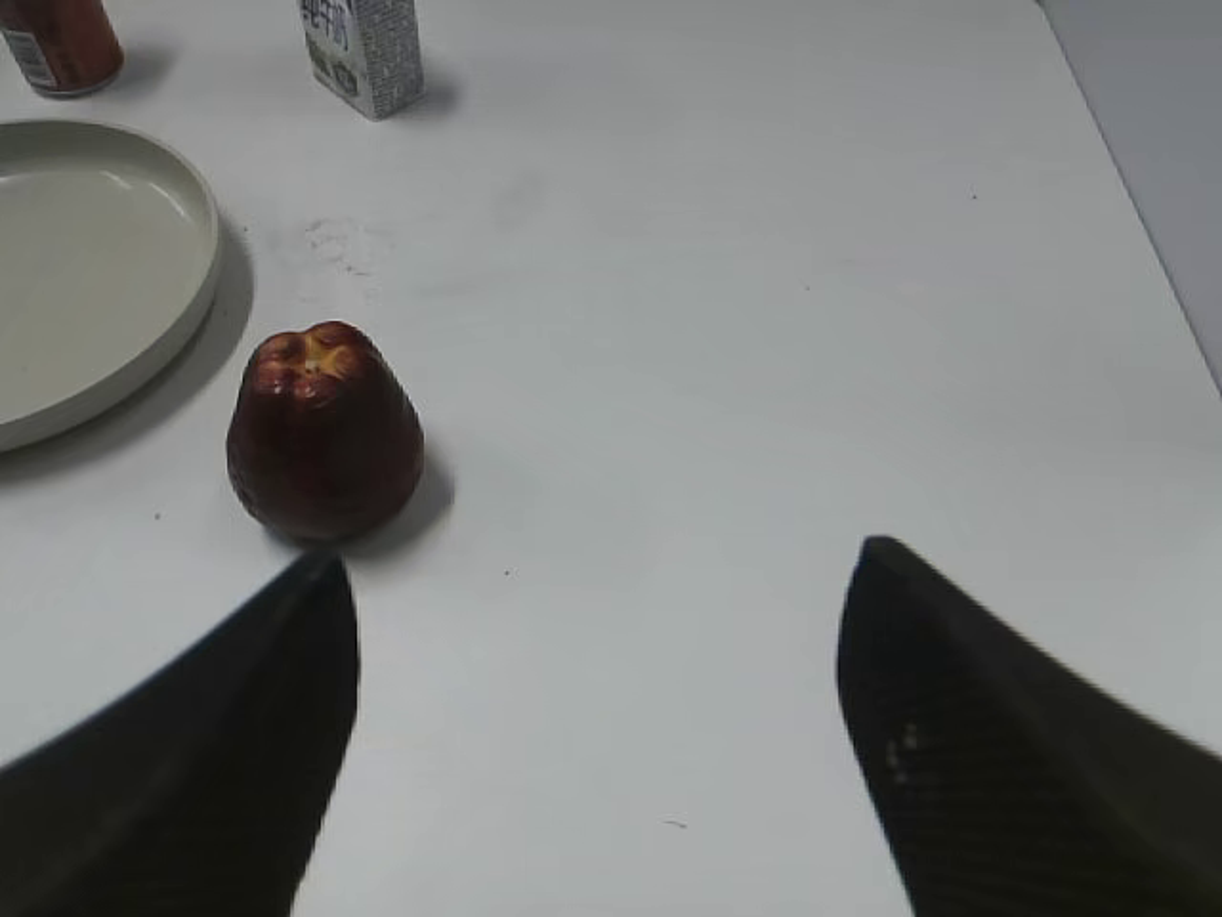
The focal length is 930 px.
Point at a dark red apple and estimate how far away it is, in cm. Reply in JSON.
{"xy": [325, 447], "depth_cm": 33.1}
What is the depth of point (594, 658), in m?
0.348
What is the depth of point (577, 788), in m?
0.320
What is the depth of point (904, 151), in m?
0.523
